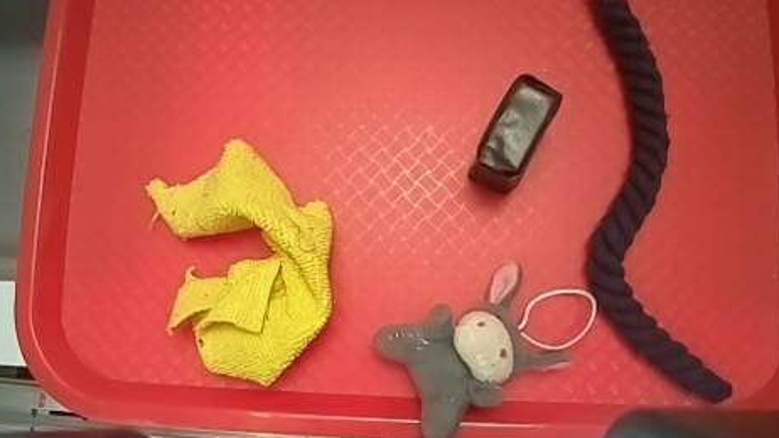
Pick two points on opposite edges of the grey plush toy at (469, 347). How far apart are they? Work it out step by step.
True size ≈ 5.2 cm
Opposite edges: (447, 306), (500, 402)
Size in pixels = √((500 − 447)² + (402 − 306)²) = 110 px
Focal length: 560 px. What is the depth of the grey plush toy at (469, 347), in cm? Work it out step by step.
Distance = focal length × true size / size in pixels = 560 × 5.2 / 110 = 26.5 cm
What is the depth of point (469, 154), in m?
0.297
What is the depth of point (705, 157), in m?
0.296
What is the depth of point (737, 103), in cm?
29.9
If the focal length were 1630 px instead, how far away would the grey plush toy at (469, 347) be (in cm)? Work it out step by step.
Distance = focal length × true size / size in pixels = 1630 × 5.2 / 110 = 77.1 cm
